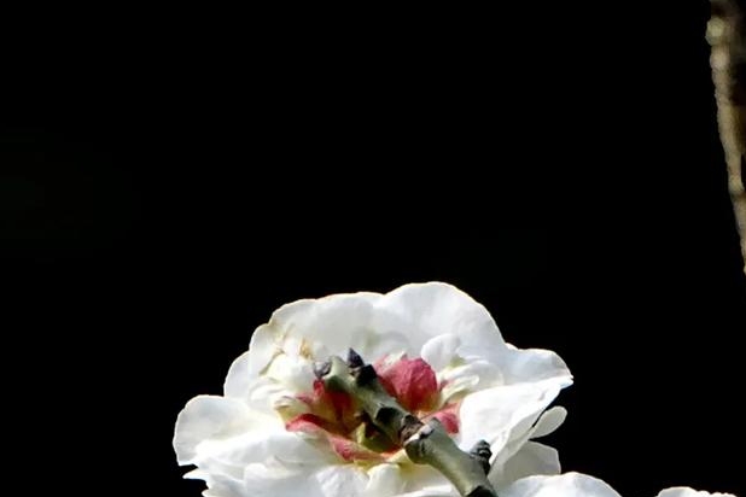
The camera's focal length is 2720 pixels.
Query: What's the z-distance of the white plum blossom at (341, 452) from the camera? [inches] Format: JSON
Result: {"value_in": 8.2}
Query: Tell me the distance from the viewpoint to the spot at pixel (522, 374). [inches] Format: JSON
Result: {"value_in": 8.4}
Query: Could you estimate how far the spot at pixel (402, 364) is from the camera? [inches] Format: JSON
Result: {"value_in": 8.4}
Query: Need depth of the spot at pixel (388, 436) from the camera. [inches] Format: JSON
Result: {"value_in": 8.1}
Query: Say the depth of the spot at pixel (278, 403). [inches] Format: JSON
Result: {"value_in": 8.3}
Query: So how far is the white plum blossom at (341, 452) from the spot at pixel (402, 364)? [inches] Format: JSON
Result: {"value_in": 0.4}
